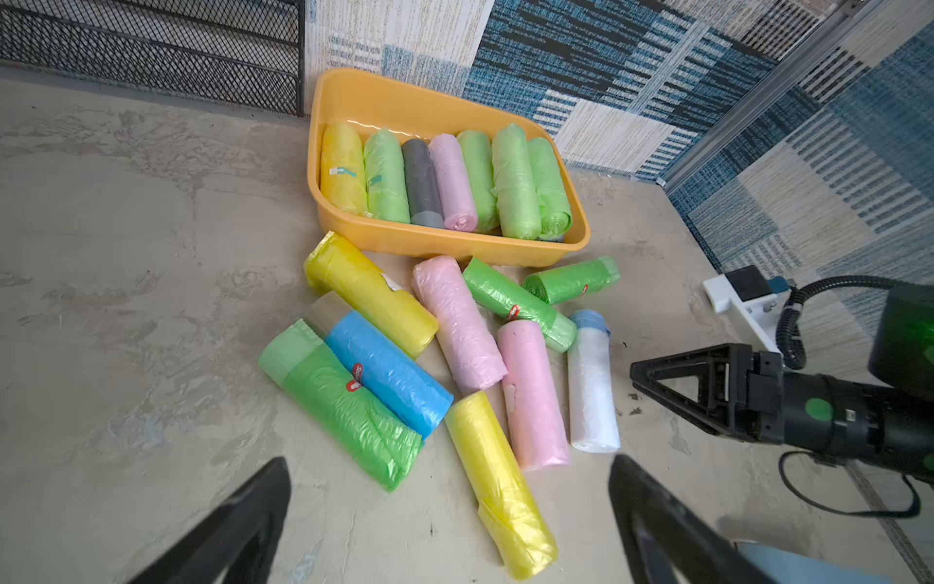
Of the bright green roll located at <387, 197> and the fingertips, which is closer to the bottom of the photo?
the fingertips

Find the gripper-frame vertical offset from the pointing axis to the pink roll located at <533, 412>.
down 15.2 cm

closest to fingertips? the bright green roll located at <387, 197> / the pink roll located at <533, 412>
the pink roll

